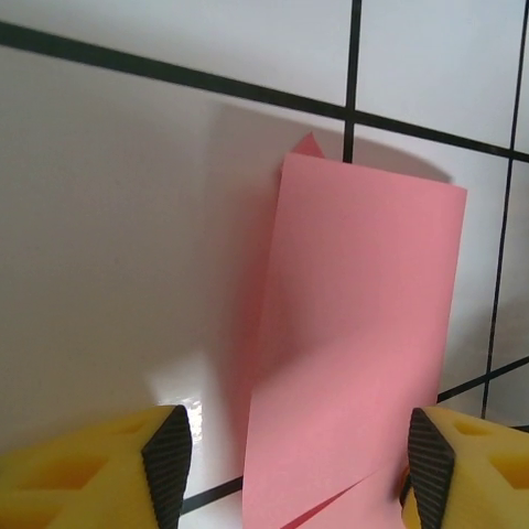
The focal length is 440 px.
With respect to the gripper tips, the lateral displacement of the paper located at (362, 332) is 2cm to the right.
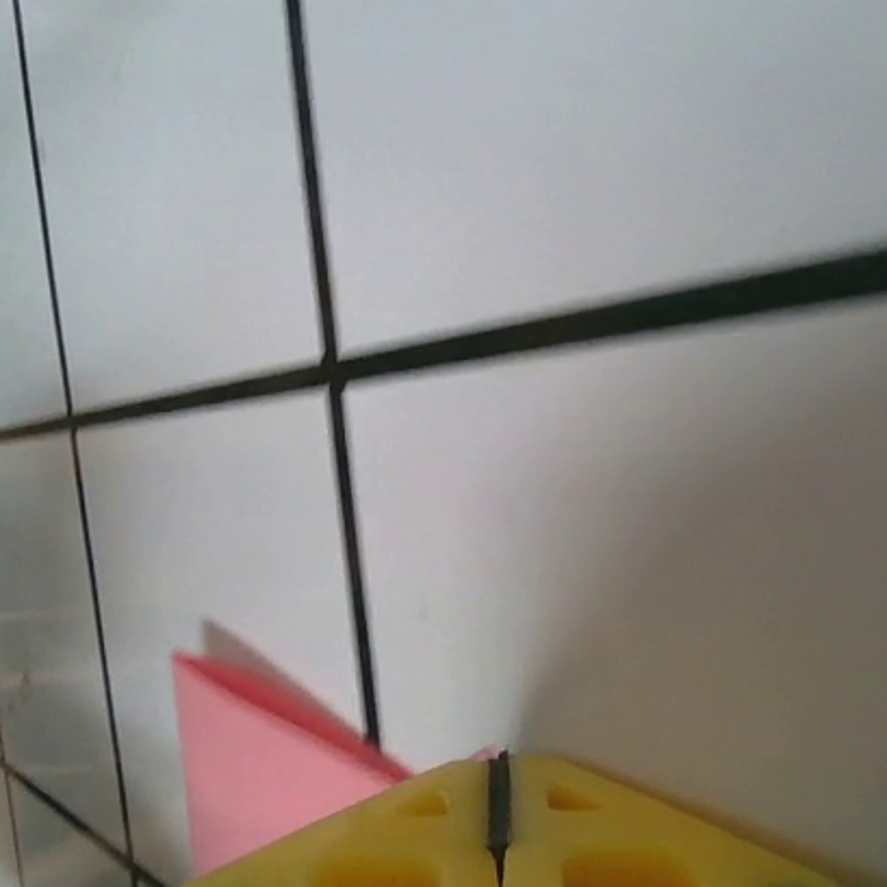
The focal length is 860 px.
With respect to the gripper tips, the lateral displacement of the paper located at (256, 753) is 4cm to the left.
